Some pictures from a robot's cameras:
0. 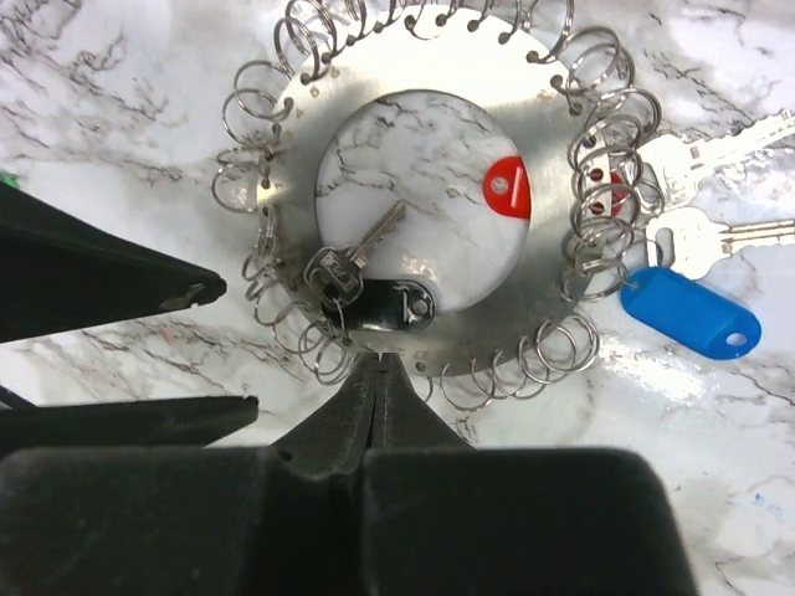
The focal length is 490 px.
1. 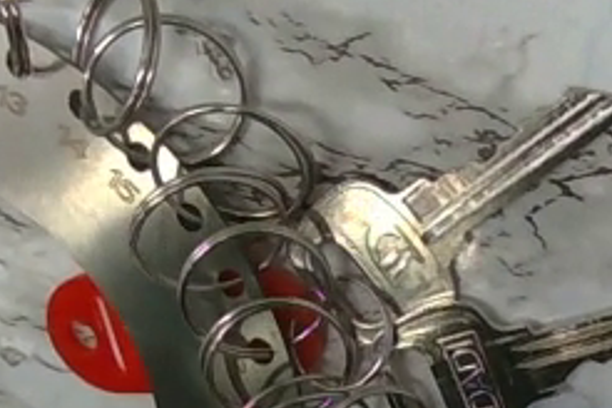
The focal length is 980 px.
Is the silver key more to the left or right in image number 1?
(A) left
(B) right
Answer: B
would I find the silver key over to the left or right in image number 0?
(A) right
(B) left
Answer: A
